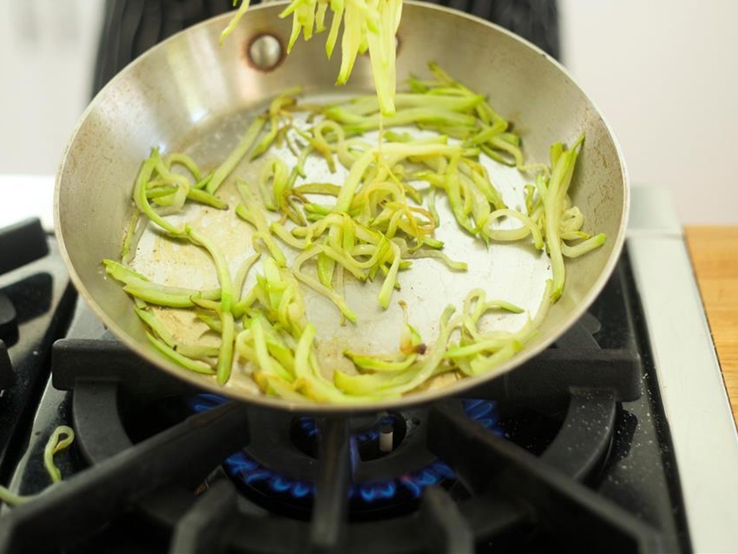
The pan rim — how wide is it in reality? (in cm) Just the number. 21.9
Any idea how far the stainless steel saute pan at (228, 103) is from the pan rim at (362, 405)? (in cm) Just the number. 28.0
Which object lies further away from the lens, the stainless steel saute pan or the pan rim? stainless steel saute pan
